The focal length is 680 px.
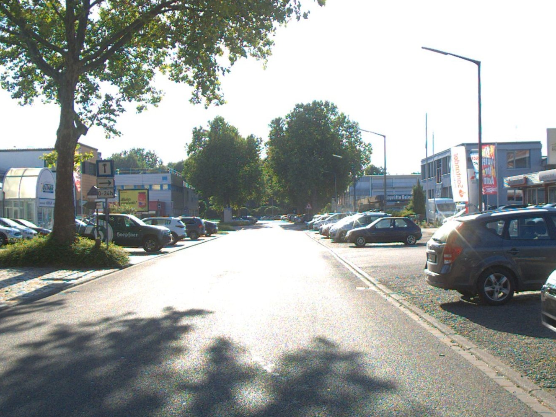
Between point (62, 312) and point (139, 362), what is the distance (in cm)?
564

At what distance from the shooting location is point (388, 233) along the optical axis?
32895mm

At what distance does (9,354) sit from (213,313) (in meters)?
3.70

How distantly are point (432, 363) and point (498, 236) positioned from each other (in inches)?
185

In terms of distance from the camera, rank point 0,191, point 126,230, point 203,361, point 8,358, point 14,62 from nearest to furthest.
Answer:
1. point 203,361
2. point 8,358
3. point 14,62
4. point 126,230
5. point 0,191

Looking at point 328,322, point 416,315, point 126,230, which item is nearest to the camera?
point 328,322

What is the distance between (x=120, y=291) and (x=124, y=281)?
261 cm

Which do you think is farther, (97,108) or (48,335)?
(97,108)

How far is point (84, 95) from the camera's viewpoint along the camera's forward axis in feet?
79.4

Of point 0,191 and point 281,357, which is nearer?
point 281,357

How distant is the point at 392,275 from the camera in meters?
18.2

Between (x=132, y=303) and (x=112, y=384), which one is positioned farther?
(x=132, y=303)

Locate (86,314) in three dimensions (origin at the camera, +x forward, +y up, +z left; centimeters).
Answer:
(1182, -176, 333)

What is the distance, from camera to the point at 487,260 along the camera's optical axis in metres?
11.3

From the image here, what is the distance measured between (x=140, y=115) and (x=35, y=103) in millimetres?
4837

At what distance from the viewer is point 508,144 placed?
2635 inches

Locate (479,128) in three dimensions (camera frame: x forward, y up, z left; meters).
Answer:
(32.30, 3.63, -9.65)

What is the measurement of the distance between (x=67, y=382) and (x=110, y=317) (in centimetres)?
493

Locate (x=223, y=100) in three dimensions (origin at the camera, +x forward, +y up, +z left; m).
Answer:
(26.09, 3.95, 2.11)

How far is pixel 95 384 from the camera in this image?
6373mm

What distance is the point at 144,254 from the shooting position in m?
32.4

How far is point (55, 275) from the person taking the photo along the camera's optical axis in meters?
20.3

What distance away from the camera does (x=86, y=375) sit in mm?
6764
